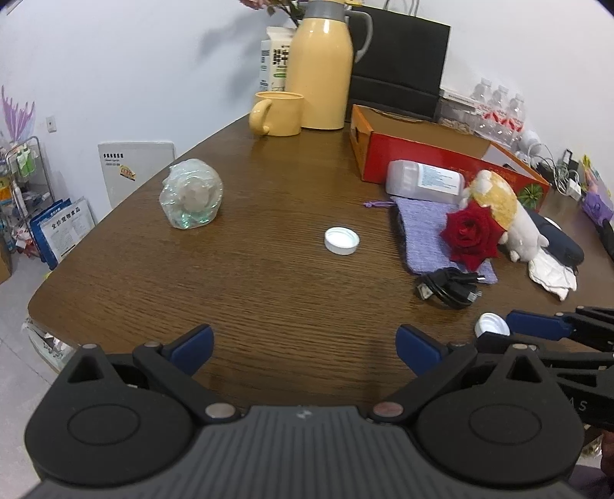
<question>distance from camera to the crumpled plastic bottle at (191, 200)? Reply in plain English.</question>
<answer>Maybe 0.23 m.</answer>
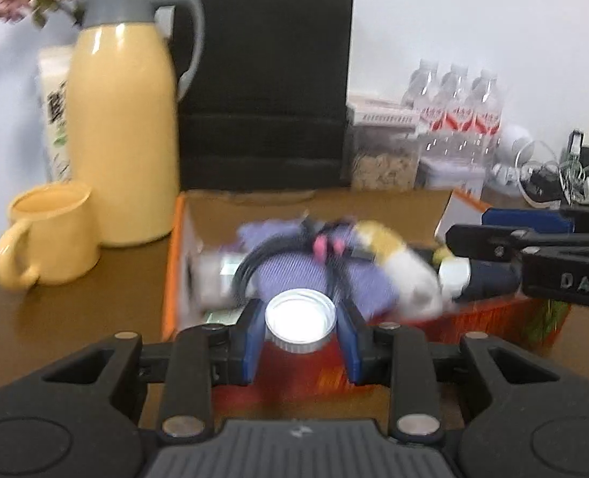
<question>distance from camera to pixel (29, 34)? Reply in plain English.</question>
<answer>Maybe 0.53 m.</answer>
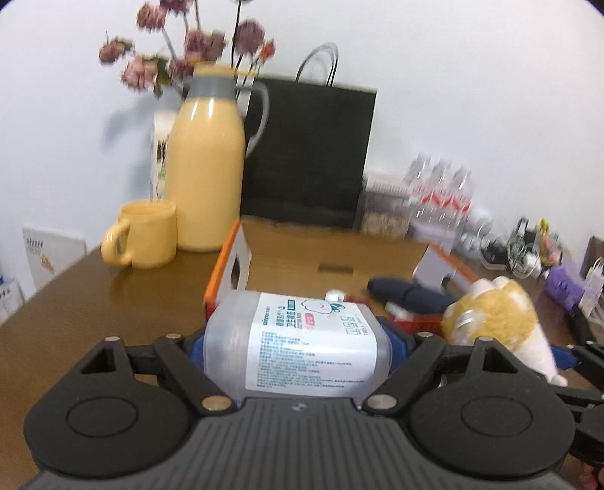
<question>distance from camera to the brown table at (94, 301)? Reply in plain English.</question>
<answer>Maybe 0.28 m.</answer>
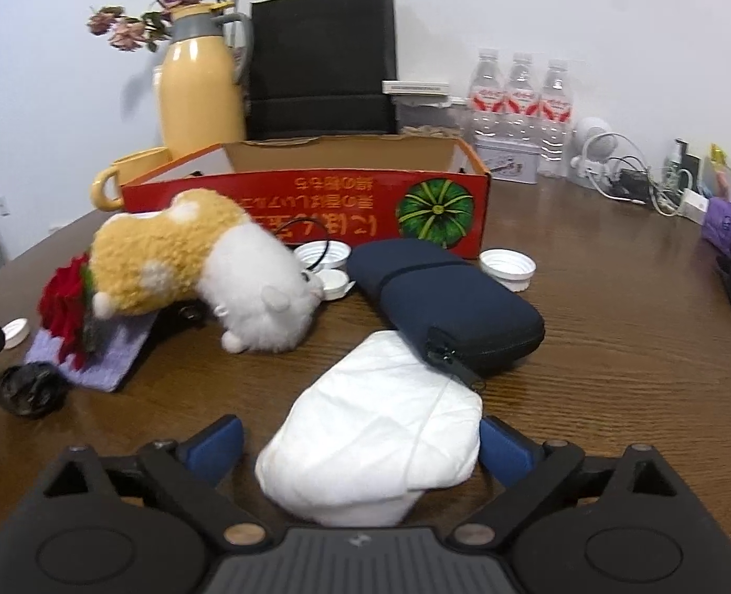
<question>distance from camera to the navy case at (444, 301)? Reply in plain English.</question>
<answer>Maybe 0.19 m.</answer>
